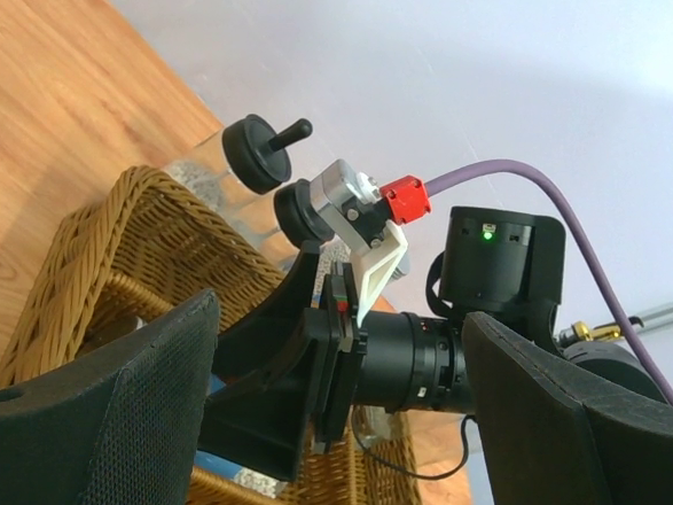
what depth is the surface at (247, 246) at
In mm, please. It's about 408 mm away.
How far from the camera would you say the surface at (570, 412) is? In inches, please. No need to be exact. Estimated at 3 in.
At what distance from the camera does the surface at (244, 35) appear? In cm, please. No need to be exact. Approximately 51 cm.
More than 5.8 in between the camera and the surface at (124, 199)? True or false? True.
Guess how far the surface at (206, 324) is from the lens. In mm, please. The depth is 130 mm.
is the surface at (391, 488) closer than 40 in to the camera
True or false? True.
